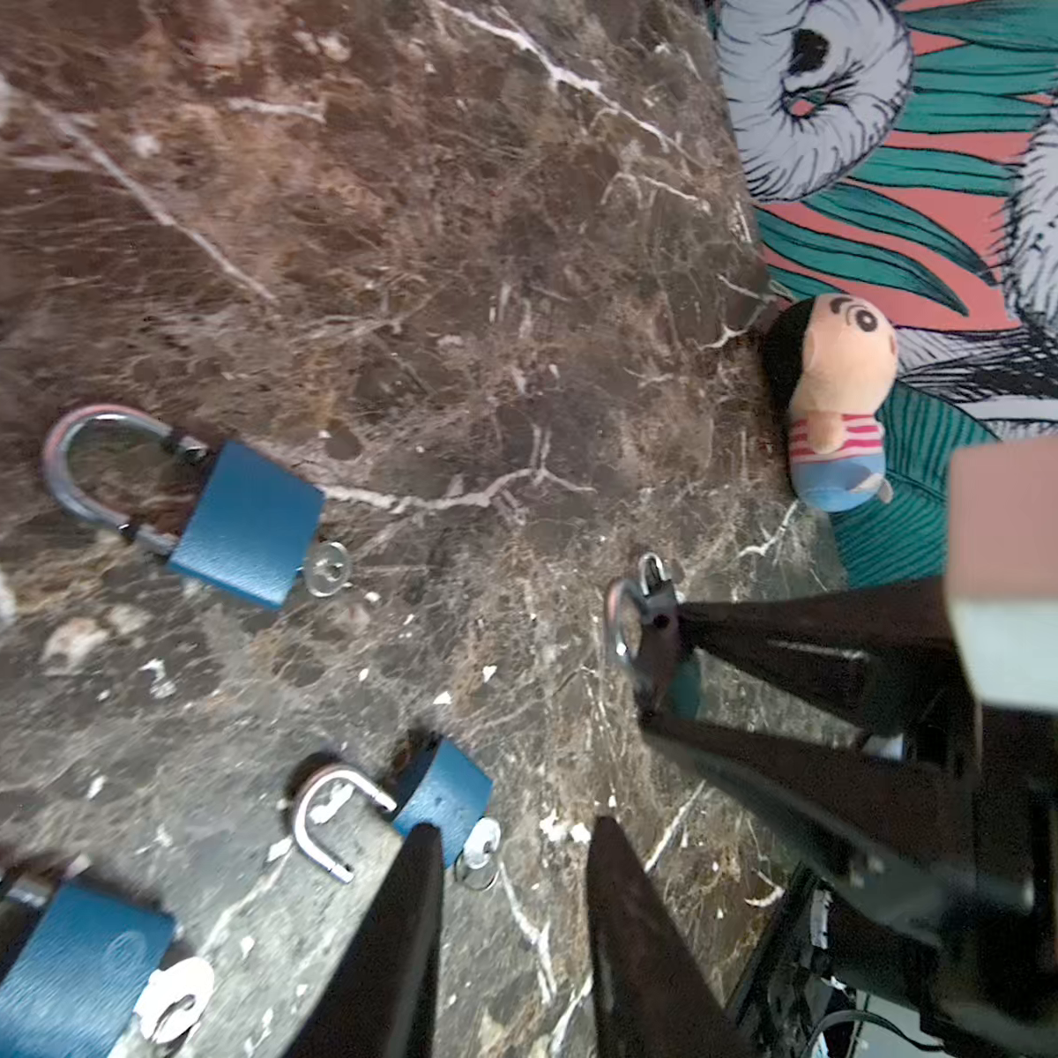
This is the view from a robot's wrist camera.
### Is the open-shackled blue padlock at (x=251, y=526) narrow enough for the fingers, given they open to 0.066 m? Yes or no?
Yes

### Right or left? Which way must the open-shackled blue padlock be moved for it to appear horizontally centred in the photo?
Right

